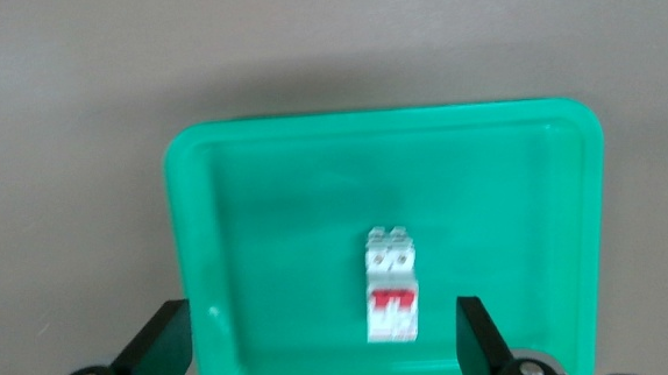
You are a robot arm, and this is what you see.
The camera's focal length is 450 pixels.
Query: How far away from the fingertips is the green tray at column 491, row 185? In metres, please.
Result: about 0.24 metres
